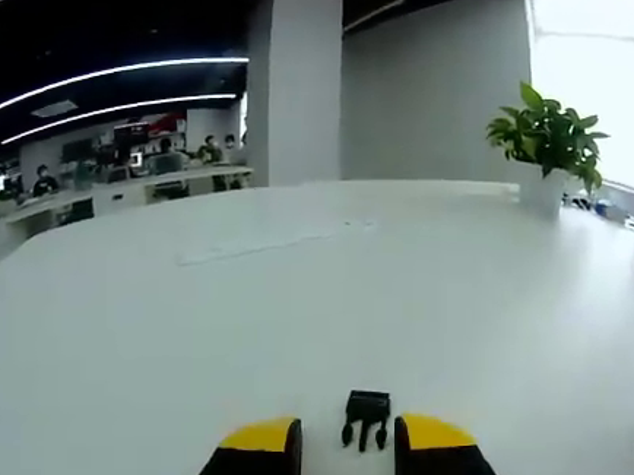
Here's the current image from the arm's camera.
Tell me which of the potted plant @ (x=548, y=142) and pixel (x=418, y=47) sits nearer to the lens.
the potted plant @ (x=548, y=142)
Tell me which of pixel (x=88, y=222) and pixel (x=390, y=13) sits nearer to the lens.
pixel (x=88, y=222)
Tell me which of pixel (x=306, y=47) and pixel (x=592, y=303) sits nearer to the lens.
pixel (x=592, y=303)
